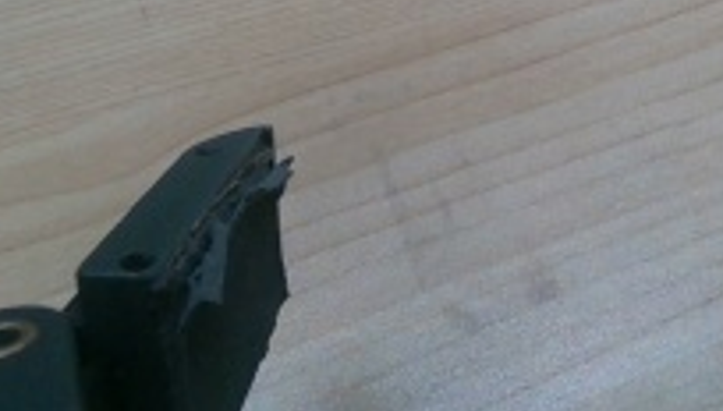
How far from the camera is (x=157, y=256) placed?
0.240 ft

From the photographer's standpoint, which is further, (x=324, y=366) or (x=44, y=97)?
(x=44, y=97)

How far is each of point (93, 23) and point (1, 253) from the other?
59 millimetres

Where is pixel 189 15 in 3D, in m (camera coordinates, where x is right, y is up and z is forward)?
(-0.040, 0.045, 0.182)

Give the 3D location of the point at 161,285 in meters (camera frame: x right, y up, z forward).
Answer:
(-0.017, -0.007, 0.071)

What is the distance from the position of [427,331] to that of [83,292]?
3.12 inches

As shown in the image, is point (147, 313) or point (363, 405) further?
point (363, 405)

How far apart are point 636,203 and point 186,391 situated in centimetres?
10.4

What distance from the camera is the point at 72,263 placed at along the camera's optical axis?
154 millimetres

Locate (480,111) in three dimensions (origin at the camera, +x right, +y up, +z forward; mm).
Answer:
(26, 20, 162)

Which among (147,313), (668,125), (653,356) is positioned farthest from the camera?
(668,125)

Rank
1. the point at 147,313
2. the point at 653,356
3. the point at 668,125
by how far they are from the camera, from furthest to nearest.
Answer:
the point at 668,125 → the point at 653,356 → the point at 147,313

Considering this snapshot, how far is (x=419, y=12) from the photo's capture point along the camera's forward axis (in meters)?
0.177

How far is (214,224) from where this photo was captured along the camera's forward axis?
3.23 inches

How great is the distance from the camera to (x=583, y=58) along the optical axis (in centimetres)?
16.7

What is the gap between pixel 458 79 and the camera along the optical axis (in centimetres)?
16.7

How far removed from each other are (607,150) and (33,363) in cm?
11.9

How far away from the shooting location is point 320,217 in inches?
6.05

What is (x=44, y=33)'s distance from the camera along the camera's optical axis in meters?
0.183

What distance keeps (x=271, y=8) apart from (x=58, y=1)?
5.2cm

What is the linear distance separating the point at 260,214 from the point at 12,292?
82 mm

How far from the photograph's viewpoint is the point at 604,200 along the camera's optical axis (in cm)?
15.0

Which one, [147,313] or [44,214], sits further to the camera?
[44,214]
